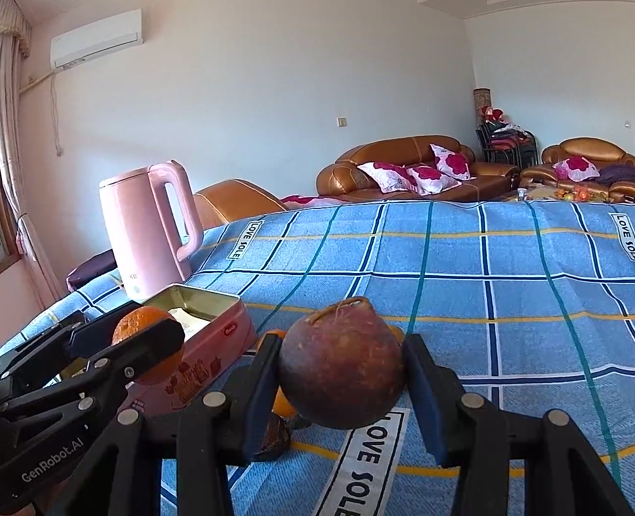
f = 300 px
1. What's the length of the vector from the surface at [436, 319] to the surface at [258, 146]? Round it.
Approx. 2.4 metres.
2. Range to the surface at [340, 65]? Round it.
Approx. 2.6 metres.
3. quick q: the surface at [436, 319] farther from cam than the surface at [553, 367]? Reply YES or NO.
YES.
4. Checking: how far is the surface at [93, 365] from my camera right now? Round it.
Approx. 0.1 metres.
5. Depth estimate for the surface at [379, 29], please. Round it.
Approx. 2.7 metres.
6. When you look at this photo, can you tell me which of the two, the surface at [449, 14] or the surface at [258, 146], is positioned farther away from the camera that took it?
The surface at [449, 14].
